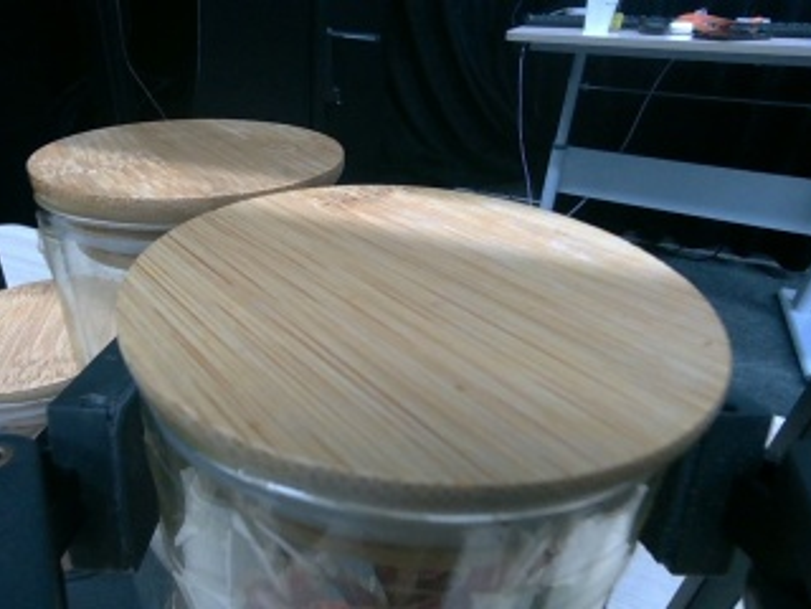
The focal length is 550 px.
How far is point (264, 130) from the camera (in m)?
0.14
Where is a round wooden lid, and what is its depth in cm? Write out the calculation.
Position in the image: (414, 348)
Endpoints: (120, 328), (727, 368)
Apparent size = sqrt((727 - 120)**2 + (368 - 328)**2) = 608 px
Actual size ~ 7.1 cm
Distance from the camera = focal length * actual size / apparent size = 550 * 7.1 / 608 = 6.4 cm
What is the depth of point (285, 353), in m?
0.06
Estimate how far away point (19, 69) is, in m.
1.30
